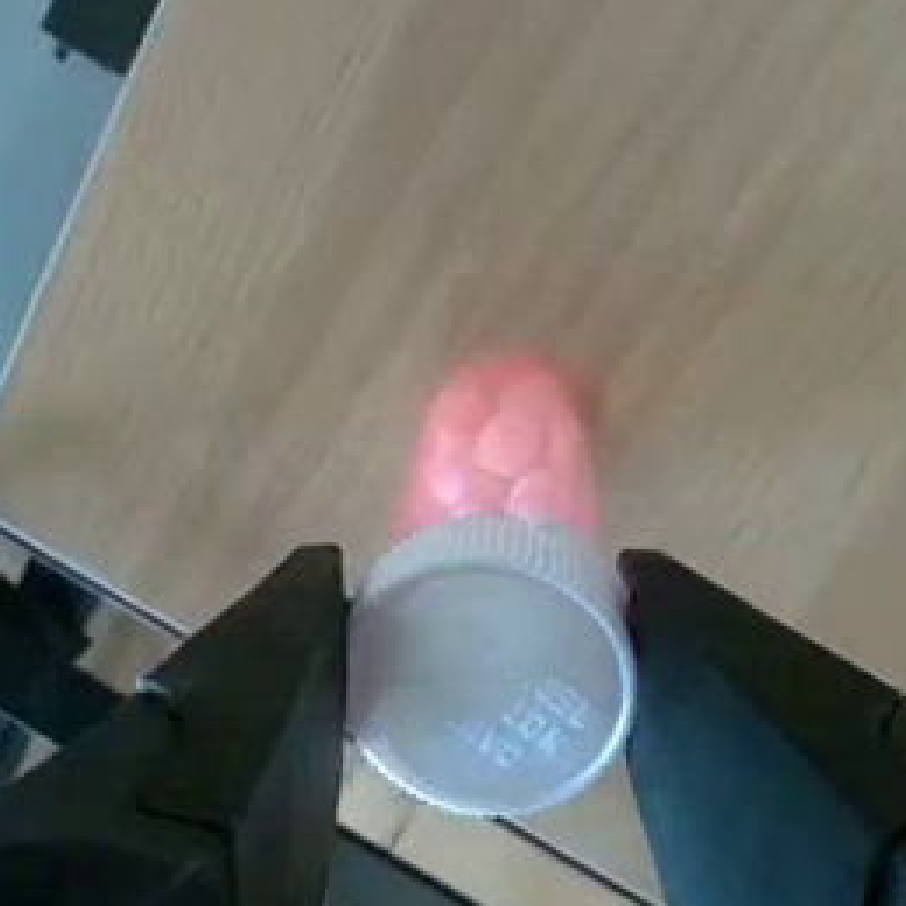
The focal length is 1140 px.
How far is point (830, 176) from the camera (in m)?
0.140
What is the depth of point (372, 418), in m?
0.159
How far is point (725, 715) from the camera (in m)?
0.078
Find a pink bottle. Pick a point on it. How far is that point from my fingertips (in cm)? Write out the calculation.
Where the fingertips would meet: pixel (501, 606), depth ≈ 11.0 cm
Pink bottle: pixel (494, 648), depth ≈ 9.4 cm
Ahead = object depth − fingertip depth = 9.4 − 11.0 = -1.6 cm
Right of the fingertips ≈ -0.2 cm
Down from the fingertips ≈ 0.1 cm
Total distance = √(ahead² + right² + down²) = √((-1.6)² + (-0.2)² + 0.1²) = 1.6 cm
